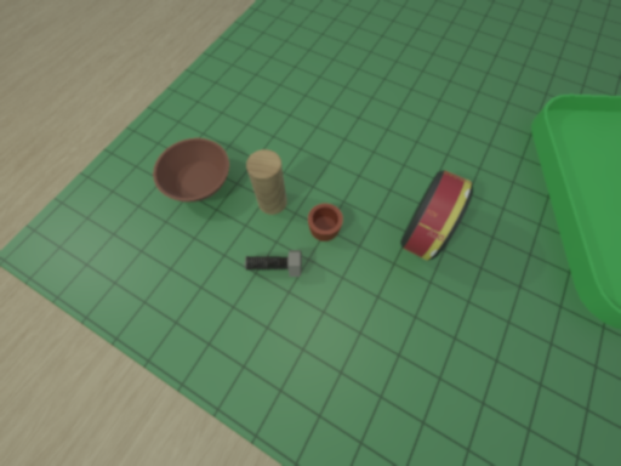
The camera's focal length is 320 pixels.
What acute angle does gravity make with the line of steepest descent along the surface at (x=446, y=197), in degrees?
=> 83°
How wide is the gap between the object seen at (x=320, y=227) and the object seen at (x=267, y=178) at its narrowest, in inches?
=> 1.3 inches
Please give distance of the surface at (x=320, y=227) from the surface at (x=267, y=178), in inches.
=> 3.4 inches
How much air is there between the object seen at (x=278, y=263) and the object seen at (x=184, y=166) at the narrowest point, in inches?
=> 3.1 inches
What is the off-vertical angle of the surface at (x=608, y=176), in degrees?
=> 90°
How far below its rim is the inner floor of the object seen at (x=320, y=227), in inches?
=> 0.8 inches
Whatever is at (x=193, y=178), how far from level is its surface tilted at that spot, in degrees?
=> 0°
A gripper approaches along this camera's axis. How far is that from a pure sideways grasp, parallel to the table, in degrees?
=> 66°
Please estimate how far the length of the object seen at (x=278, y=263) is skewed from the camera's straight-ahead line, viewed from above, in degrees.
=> 89°
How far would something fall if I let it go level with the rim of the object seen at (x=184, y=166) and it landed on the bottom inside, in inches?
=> 0.9 inches
